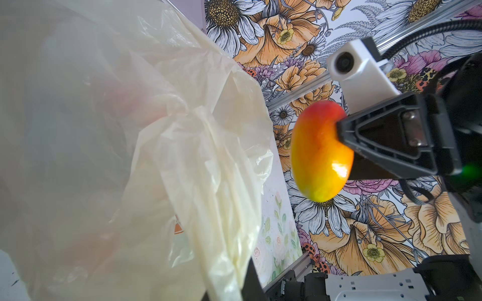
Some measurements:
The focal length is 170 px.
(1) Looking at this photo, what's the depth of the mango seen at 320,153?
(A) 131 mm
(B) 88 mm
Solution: A
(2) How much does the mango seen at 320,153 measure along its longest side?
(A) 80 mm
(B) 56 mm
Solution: A
